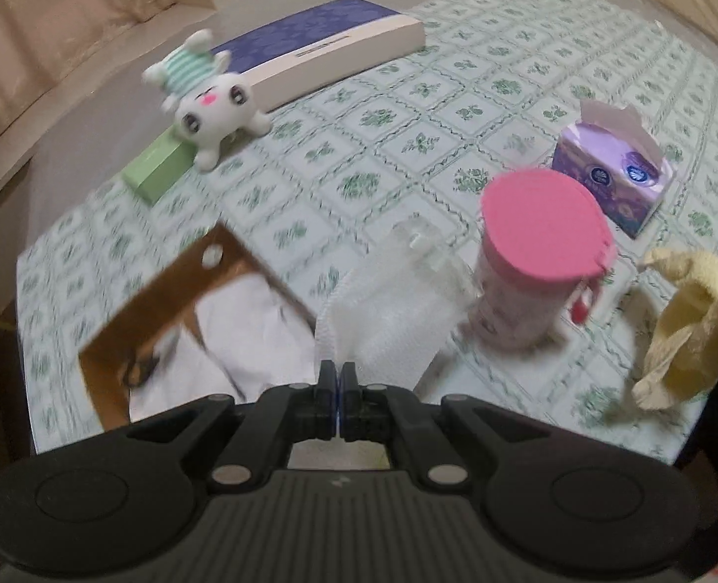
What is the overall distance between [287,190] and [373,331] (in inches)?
12.84

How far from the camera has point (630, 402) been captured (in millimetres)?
259

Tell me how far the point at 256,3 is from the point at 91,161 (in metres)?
0.74

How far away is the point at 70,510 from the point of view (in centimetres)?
3.7

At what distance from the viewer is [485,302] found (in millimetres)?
274

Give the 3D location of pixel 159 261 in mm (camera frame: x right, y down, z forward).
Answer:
(-253, -37, 420)

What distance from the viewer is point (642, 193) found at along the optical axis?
0.28m

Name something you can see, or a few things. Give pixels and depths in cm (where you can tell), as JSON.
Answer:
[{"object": "yellow towel", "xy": [687, 323]}, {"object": "clear plastic pouch", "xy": [390, 313]}, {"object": "open cardboard box", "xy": [152, 323], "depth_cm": 35.0}, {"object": "green-patterned tablecloth", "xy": [400, 130], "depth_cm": 45.8}]

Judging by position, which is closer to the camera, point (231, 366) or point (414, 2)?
point (231, 366)

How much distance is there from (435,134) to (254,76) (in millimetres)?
297

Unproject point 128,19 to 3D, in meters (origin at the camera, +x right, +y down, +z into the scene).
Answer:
(-1.152, -1.378, 1.198)

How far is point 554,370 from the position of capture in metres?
0.29

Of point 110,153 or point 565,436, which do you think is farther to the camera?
point 110,153

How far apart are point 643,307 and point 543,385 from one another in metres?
0.14

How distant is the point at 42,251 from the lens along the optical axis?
0.48 m

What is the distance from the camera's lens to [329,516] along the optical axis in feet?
0.17

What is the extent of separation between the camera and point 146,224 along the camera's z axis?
0.46 metres
